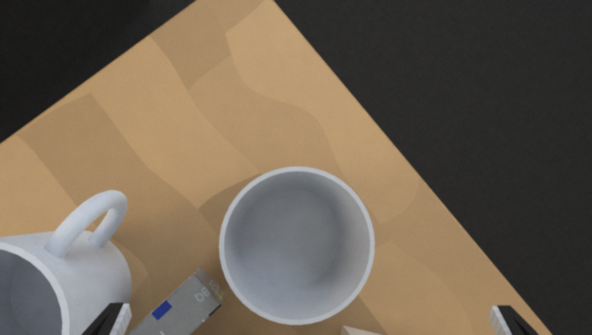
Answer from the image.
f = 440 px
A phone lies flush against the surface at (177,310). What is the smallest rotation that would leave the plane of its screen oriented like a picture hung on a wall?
~90°.
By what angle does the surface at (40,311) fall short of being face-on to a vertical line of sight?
~0°.
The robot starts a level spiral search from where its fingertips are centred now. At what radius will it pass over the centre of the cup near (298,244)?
~1.3 cm.
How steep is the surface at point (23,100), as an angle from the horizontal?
~0°.
